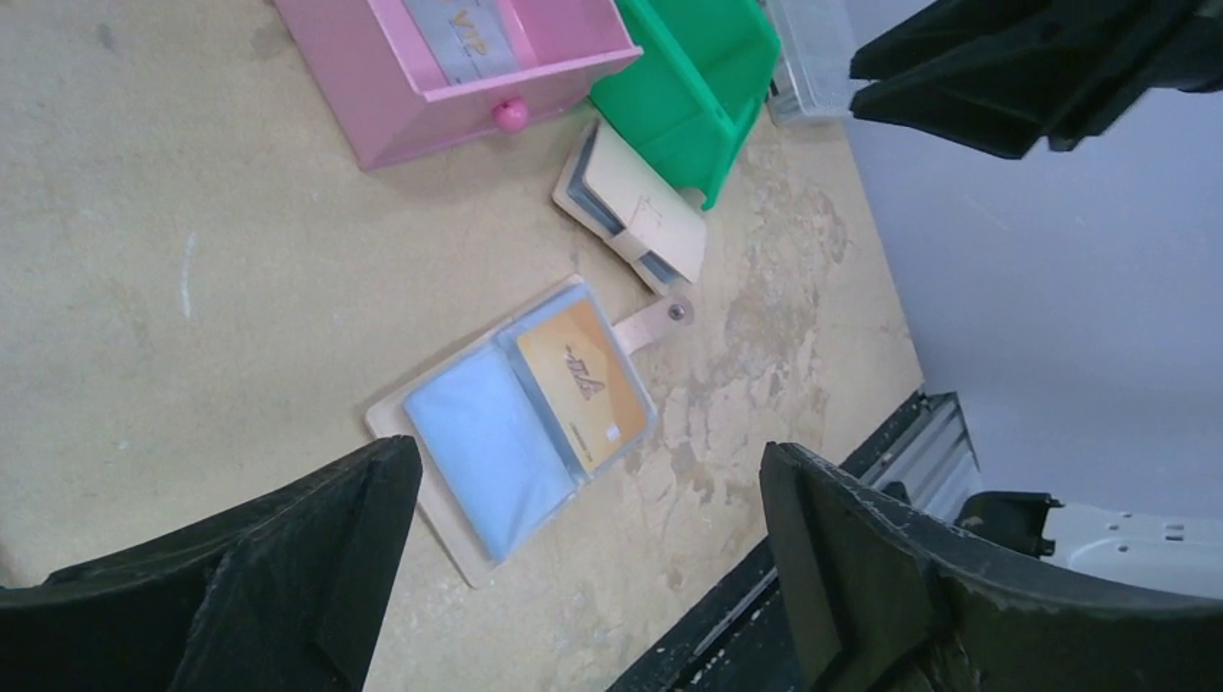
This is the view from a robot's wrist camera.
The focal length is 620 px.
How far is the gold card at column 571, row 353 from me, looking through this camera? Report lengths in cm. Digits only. 35
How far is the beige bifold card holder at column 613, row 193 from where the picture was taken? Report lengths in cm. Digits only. 37
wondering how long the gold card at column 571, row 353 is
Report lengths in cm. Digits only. 9
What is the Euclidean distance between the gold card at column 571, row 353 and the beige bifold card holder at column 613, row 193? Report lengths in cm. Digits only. 10
